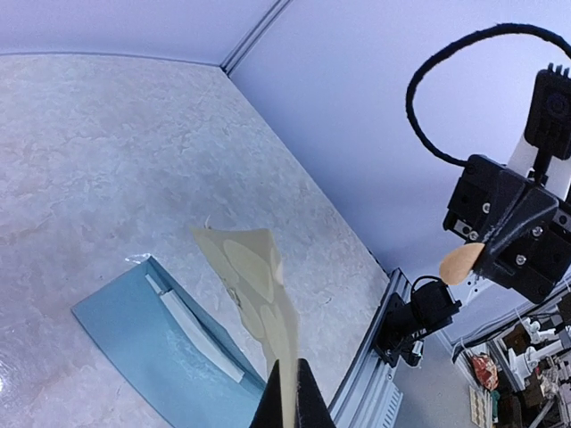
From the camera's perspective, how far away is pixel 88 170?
33.9cm

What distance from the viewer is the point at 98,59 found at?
46.0 centimetres

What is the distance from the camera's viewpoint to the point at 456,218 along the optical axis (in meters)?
0.208

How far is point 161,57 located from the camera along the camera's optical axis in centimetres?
62.9

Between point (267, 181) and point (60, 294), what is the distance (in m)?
0.425

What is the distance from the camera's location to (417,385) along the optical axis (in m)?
0.527

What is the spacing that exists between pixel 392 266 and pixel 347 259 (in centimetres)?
21.9

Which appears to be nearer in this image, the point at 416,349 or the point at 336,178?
the point at 416,349

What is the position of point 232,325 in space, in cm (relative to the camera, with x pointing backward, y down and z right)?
(-36.1, 13.3, -6.5)

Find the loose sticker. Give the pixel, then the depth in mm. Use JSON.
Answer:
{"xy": [459, 263], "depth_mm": 126}

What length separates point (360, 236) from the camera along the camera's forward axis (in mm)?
806

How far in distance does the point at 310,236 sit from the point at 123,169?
349mm

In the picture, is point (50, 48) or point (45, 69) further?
point (50, 48)

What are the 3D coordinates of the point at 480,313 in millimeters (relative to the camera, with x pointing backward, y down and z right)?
(-692, 259, 509)

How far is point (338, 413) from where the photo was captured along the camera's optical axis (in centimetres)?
37.5

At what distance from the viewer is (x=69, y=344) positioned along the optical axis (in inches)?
8.69

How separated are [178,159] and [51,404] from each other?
0.381 metres
